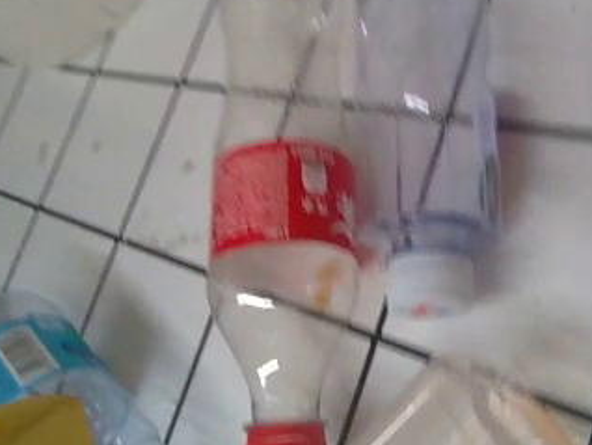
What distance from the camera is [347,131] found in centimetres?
35.5

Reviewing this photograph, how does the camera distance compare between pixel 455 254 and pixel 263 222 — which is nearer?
pixel 455 254

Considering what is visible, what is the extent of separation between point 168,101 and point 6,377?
0.184m

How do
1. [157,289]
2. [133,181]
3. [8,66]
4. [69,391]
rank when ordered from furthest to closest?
1. [8,66]
2. [133,181]
3. [157,289]
4. [69,391]

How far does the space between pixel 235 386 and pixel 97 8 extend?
287 millimetres

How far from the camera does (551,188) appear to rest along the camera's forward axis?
0.908 ft

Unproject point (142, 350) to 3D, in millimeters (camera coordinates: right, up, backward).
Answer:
(-79, -67, -410)

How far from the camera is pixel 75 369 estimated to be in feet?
1.200

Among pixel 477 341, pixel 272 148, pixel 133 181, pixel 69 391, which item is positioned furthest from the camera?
pixel 133 181

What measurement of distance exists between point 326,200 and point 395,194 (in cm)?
4.1

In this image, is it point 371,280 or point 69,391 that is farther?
point 69,391

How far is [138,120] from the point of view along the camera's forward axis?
0.475 meters

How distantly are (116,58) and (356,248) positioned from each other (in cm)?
28.4

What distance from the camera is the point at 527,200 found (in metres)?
0.282

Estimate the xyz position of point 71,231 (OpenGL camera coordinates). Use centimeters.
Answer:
(-13.9, -0.5, -48.7)

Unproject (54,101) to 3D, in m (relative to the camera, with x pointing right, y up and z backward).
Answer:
(-0.173, 0.088, -0.553)

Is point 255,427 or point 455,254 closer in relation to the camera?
point 455,254

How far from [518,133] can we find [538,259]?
0.055 metres

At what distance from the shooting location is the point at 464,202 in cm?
30.0

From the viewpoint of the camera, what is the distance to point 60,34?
0.520 m

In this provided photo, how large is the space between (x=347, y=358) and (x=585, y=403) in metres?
0.105

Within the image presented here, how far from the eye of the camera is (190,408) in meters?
0.374

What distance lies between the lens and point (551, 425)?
0.248m
